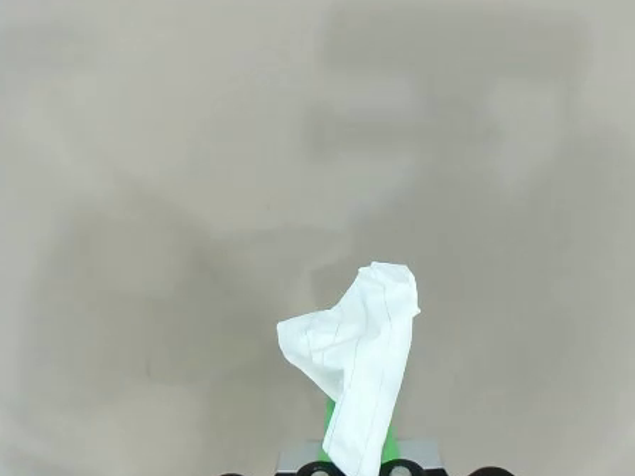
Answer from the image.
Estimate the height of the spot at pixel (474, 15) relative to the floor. 0 cm.
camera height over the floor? 16 cm.
